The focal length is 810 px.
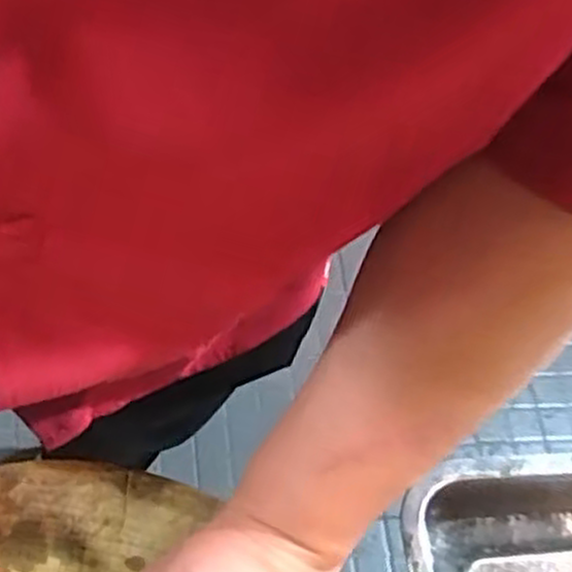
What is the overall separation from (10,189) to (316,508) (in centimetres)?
18.9

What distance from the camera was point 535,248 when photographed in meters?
0.314

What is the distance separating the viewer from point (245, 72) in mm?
233

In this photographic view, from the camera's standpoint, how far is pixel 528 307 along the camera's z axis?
32.4cm

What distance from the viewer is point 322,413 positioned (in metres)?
0.357

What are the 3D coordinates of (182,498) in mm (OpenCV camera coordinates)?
(-54, 113, 419)

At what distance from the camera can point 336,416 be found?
13.87 inches

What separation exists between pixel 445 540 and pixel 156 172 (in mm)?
347

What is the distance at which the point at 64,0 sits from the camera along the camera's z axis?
0.674 ft

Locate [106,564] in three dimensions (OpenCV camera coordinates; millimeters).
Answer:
(-92, 144, 399)

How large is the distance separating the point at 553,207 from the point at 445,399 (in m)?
0.083

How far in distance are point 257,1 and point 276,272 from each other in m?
0.127

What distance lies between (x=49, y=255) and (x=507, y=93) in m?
0.149

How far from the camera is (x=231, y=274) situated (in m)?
0.311

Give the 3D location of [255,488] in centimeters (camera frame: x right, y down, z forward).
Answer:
(-1.4, 9.3, 36.9)

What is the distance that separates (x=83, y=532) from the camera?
0.404m

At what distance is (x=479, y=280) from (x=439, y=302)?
0.65 inches

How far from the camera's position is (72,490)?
0.412 metres
